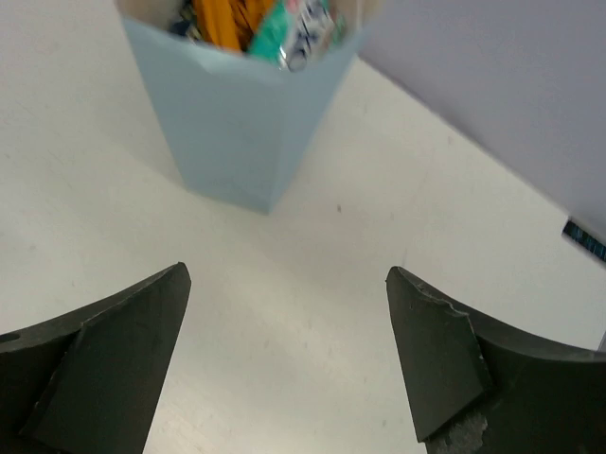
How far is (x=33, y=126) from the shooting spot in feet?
1.557

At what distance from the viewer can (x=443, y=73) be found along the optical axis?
504mm

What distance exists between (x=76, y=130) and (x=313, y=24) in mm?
363

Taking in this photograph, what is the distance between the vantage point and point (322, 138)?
20.53 inches

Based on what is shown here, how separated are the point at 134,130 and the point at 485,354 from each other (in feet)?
1.701

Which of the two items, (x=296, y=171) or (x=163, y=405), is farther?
(x=296, y=171)

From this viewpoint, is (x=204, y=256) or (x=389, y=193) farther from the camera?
(x=389, y=193)

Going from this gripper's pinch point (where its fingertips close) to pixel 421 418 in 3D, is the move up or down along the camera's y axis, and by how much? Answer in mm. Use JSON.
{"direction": "down", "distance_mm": 38}

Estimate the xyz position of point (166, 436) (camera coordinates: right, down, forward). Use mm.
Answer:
(-150, 223, 400)

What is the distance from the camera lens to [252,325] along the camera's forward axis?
1.453 feet

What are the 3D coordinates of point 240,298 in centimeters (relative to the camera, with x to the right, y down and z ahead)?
(-7.6, 8.0, 45.0)

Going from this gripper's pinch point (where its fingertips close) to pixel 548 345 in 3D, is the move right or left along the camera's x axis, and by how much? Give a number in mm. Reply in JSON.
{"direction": "right", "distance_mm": 55}

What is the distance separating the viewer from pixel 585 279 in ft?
1.691

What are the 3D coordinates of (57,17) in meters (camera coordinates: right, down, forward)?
(-0.349, -0.306, 0.521)

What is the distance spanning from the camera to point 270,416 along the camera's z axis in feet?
1.374

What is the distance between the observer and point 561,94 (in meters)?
0.424

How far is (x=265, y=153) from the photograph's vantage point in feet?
1.107

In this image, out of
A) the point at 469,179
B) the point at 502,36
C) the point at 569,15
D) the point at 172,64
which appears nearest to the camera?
the point at 172,64

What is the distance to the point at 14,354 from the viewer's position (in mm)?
60

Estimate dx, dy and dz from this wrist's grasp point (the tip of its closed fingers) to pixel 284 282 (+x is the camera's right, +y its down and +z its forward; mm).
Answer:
(-17, 45, 312)

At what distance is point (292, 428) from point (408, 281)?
1.193ft

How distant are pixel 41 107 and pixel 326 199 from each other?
395 millimetres

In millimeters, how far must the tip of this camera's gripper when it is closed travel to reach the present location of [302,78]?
152

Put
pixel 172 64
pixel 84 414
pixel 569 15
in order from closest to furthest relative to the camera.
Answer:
pixel 84 414 → pixel 172 64 → pixel 569 15

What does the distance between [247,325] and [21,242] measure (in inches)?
11.27

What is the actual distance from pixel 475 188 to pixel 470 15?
0.224m

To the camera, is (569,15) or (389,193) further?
(389,193)
